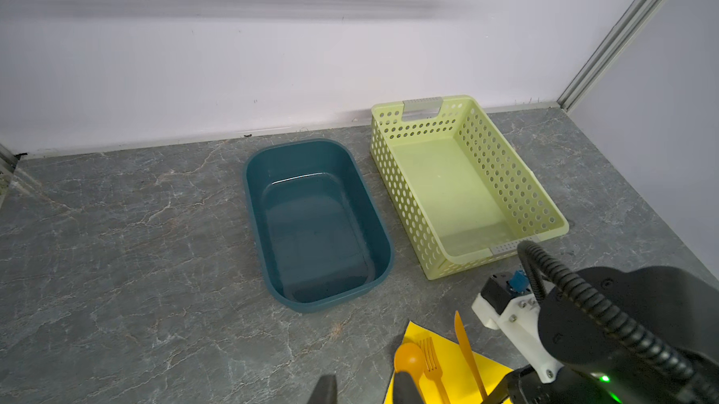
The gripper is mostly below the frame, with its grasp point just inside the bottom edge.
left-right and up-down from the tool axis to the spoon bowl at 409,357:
0.064 meters right; 0.189 meters down
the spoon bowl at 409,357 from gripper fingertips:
0.265 meters
